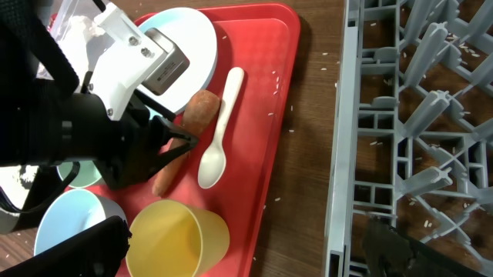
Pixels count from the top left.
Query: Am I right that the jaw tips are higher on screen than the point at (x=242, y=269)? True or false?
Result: true
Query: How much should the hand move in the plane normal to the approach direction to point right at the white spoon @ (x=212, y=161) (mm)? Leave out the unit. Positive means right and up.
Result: [-38, -77]
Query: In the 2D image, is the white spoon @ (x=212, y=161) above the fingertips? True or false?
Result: true
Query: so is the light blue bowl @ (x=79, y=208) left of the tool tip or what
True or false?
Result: true
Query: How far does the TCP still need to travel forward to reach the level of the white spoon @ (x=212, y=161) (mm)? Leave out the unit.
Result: 186
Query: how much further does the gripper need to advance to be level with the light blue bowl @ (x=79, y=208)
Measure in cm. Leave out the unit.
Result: 18.6
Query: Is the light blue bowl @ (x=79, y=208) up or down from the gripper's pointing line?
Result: down
